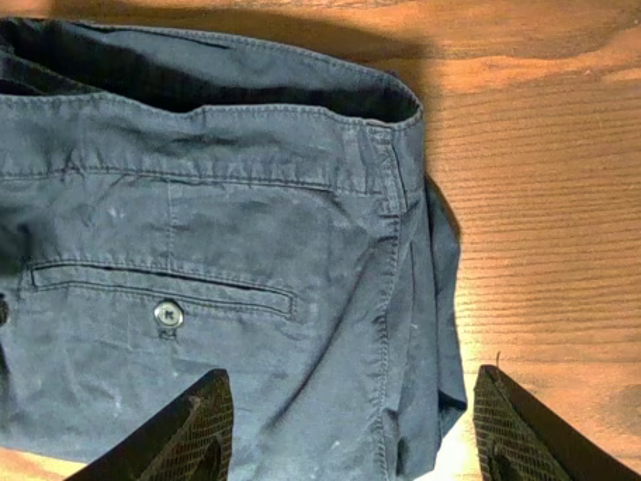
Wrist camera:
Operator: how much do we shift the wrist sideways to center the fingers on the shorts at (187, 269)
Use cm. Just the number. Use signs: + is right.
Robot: -8.3
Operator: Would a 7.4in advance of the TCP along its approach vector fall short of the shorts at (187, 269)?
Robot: no
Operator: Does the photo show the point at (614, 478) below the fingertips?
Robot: yes
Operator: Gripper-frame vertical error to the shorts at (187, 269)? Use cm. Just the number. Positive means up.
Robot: -4.0
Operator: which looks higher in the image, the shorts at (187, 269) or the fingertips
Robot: the shorts at (187, 269)
